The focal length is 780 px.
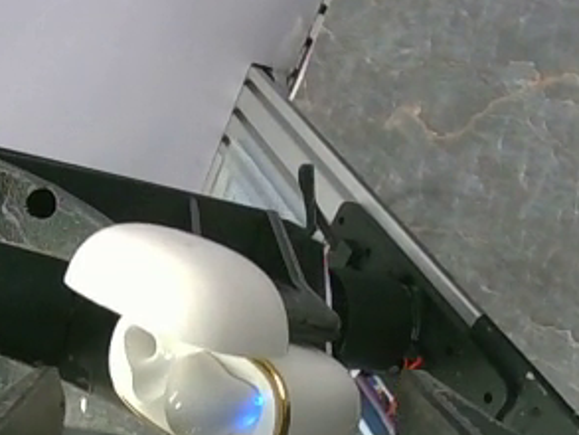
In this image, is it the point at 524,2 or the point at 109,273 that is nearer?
the point at 109,273

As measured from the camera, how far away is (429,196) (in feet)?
1.650

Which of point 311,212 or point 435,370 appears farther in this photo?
point 311,212

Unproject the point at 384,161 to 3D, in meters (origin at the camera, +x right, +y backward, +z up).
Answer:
(0.065, -0.546, 0.038)

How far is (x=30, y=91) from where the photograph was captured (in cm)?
64.7

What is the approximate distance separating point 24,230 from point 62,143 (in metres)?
0.523

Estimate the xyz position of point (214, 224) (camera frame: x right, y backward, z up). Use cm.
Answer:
(-2.1, -21.4, -0.2)

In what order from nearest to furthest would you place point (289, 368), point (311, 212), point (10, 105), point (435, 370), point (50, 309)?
point (289, 368) < point (50, 309) < point (435, 370) < point (311, 212) < point (10, 105)

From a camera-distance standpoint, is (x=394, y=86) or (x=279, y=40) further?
(x=279, y=40)

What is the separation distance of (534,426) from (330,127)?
284 millimetres

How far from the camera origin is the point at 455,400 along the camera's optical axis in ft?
0.398

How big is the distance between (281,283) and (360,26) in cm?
44.4

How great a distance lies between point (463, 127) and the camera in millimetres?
488

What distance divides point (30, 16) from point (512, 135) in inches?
15.23

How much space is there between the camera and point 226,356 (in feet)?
0.427

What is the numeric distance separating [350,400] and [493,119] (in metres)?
0.356

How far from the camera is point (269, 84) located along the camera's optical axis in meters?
0.692

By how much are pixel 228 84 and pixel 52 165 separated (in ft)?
1.748

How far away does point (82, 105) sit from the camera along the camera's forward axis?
0.674 m

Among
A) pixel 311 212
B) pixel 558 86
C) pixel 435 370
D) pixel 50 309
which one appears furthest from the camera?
pixel 311 212

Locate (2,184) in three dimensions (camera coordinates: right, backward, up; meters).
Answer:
(-0.071, -0.189, 0.008)

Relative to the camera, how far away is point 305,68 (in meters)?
0.647

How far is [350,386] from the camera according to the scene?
143mm
